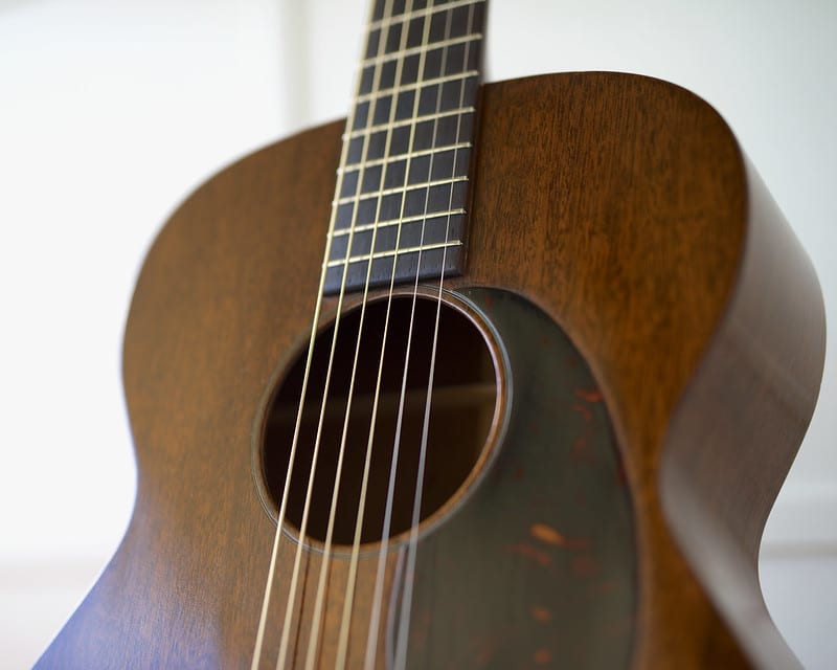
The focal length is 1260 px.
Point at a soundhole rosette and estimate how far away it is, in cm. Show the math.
Position in the image: (383, 419)
Edges: (283, 528), (481, 314)
Apparent size = sqrt((481 - 283)**2 + (528 - 314)**2) = 292 px
Actual size ~ 11.8 cm
Distance from the camera = focal length * actual size / apparent size = 1260 * 11.8 / 292 = 50.9 cm
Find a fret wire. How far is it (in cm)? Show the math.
Position in the image: (392, 252)
Edges: (327, 264), (461, 242)
Apparent size = sqrt((461 - 327)**2 + (264 - 242)**2) = 136 px
Actual size ~ 5.0 cm
Distance from the camera = focal length * actual size / apparent size = 1260 * 5.0 / 136 = 46.3 cm
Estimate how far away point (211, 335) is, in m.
0.485
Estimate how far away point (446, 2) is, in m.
0.542
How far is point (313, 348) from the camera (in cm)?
46.4
